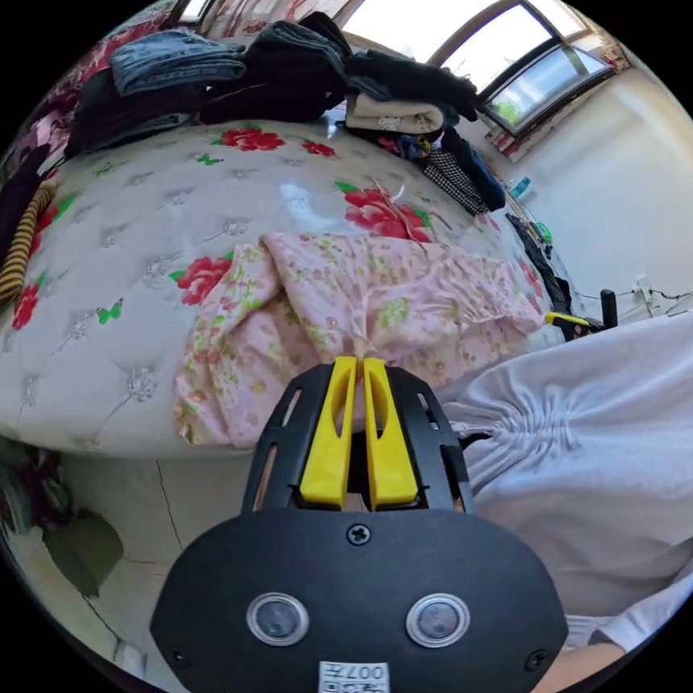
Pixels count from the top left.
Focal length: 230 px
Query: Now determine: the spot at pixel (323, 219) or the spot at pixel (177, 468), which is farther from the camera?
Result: spot at pixel (323, 219)
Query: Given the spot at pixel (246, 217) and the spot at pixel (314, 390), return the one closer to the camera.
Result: spot at pixel (314, 390)
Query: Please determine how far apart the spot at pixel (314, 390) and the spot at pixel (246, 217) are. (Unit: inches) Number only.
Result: 13.1
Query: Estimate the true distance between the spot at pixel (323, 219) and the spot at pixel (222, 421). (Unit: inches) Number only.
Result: 13.5
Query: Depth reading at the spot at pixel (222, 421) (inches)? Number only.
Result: 7.6
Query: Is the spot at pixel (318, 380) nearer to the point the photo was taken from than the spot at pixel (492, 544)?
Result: no
